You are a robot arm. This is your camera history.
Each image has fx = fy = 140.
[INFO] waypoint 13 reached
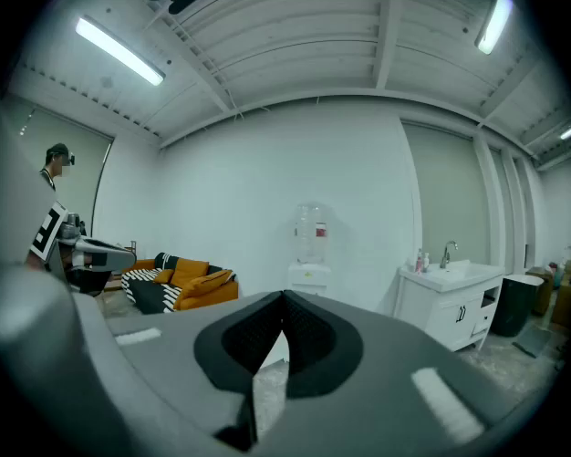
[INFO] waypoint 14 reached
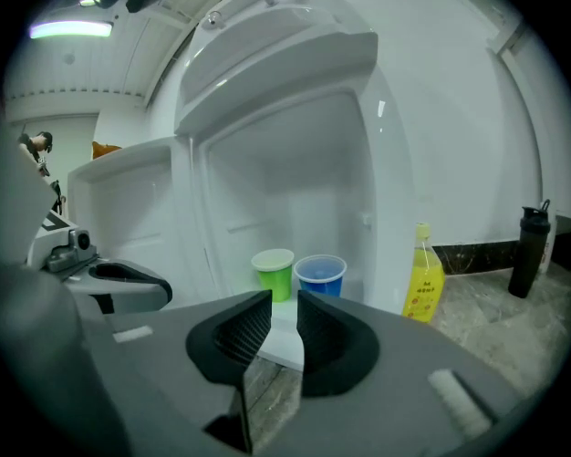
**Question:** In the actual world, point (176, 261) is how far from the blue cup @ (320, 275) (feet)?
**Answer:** 0.9 ft

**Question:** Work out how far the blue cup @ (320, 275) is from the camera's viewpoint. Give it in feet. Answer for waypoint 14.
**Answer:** 0.7 ft

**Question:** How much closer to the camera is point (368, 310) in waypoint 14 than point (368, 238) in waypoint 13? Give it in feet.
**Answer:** 3.7 ft

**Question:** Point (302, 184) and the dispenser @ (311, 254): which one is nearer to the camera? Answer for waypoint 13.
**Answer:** The dispenser @ (311, 254)

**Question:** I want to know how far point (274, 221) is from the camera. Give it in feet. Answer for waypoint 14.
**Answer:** 1.1 ft

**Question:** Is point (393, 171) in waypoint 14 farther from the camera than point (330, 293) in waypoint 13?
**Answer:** No

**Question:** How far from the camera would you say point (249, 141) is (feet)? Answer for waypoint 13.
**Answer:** 5.3 ft

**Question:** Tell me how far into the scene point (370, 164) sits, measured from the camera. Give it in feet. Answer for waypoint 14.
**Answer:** 0.4 ft

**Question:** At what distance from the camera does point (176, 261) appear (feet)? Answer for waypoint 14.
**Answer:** 0.7 ft

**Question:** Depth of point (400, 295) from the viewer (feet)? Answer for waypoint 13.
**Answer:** 3.5 ft

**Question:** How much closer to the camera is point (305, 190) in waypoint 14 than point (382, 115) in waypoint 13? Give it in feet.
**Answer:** 2.9 ft

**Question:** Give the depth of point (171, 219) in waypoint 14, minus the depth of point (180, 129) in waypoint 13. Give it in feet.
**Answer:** -5.1 ft

